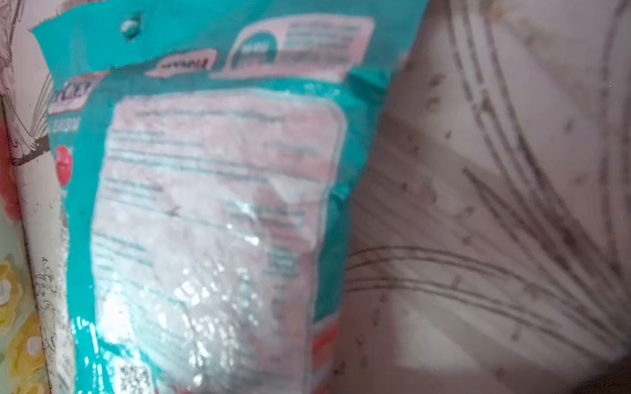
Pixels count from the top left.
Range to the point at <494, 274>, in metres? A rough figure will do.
0.07 metres.

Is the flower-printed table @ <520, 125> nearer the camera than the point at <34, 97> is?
Yep.

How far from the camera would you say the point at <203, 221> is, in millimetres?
65 millimetres.

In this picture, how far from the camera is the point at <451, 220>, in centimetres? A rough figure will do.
8 centimetres.

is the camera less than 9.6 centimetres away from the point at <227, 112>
Yep.

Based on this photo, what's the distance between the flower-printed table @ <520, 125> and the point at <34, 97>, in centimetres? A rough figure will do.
19 centimetres.

